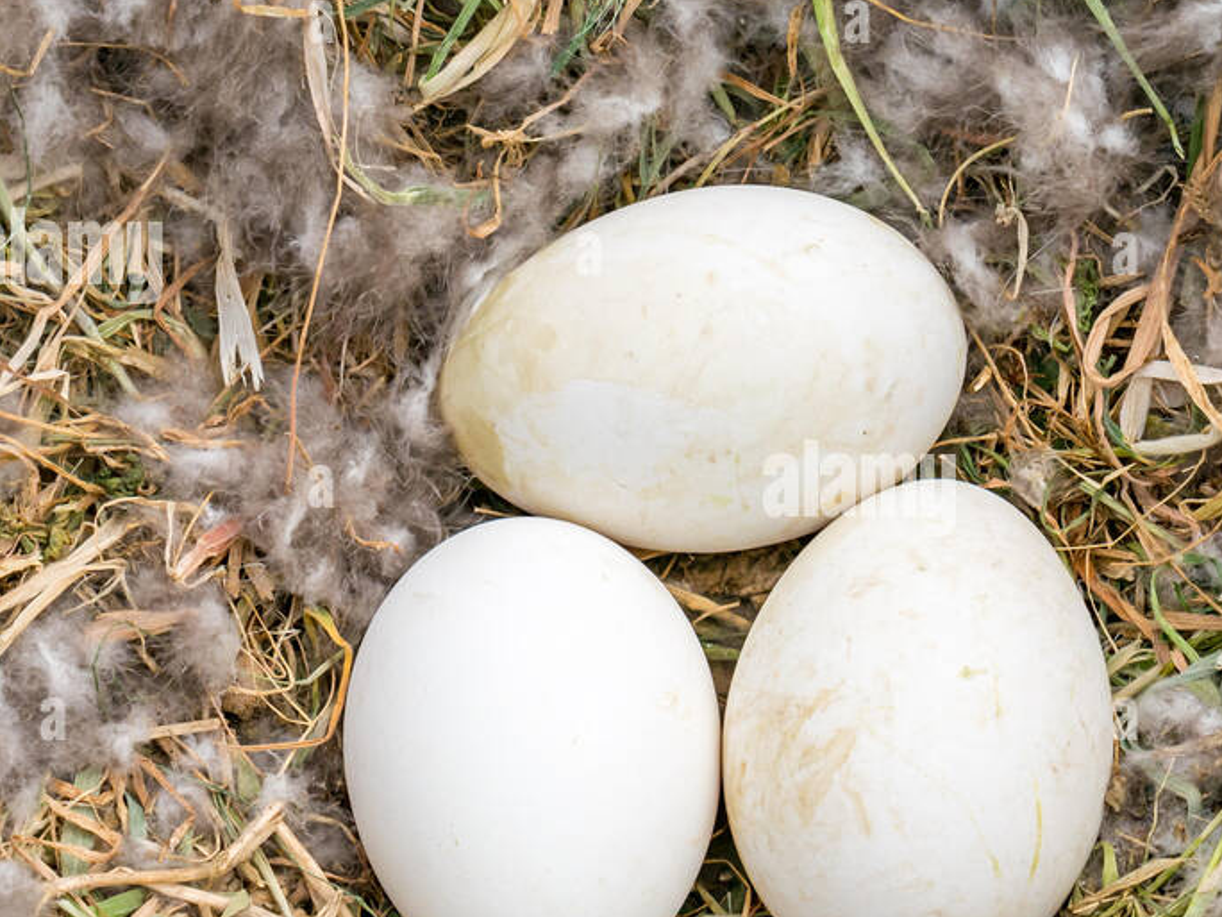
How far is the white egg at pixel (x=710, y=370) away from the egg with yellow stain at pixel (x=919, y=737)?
67 mm
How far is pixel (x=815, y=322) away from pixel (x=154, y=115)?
118 mm
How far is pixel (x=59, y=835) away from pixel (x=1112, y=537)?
180 mm
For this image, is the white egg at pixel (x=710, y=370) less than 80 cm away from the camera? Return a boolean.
true
